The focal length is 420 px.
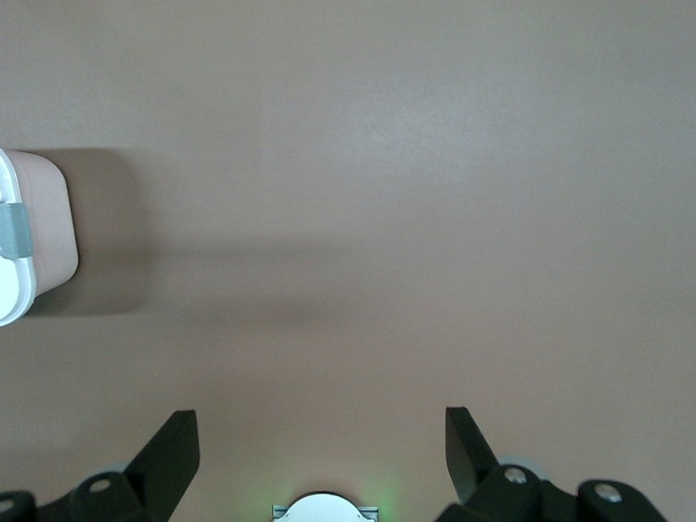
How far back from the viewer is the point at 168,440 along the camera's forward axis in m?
0.126

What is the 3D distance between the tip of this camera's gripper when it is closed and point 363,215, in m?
0.495

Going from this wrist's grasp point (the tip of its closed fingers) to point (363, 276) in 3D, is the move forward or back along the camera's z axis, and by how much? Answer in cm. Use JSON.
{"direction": "forward", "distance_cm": 49.5}

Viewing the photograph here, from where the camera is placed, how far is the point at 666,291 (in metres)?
0.660

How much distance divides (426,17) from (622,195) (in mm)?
392

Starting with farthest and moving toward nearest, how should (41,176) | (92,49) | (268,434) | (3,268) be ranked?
(268,434) → (92,49) → (41,176) → (3,268)

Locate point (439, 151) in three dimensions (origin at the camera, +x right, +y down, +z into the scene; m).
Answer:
(0.132, -0.164, 0.621)

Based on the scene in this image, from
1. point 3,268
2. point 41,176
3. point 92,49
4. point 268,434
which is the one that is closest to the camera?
point 3,268

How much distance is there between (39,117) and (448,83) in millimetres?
600

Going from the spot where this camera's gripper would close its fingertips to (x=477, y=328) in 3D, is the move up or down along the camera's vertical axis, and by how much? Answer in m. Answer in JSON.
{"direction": "down", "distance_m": 0.047}

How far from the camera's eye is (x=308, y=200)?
63.6cm

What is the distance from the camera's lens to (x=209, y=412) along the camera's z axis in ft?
2.312

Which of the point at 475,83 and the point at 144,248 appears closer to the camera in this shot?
the point at 475,83

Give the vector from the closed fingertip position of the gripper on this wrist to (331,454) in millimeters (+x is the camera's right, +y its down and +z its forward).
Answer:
(-23, 268, 555)

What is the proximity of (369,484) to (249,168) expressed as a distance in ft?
1.865

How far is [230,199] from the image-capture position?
0.636 meters

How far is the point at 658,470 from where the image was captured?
28.34 inches

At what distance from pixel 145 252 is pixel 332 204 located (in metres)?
0.302

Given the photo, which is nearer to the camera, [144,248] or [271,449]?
[144,248]

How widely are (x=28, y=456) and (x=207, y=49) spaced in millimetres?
741

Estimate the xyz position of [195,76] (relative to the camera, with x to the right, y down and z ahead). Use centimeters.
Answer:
(-22.4, -26.8, 60.2)

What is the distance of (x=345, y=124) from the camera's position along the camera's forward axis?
615 mm

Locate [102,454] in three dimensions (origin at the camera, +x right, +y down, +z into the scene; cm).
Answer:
(-42.9, 33.2, 72.2)

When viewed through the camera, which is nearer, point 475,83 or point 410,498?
point 475,83

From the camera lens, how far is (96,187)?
63.4 centimetres

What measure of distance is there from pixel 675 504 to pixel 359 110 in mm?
859

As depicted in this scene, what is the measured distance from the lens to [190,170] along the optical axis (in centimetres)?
62.8
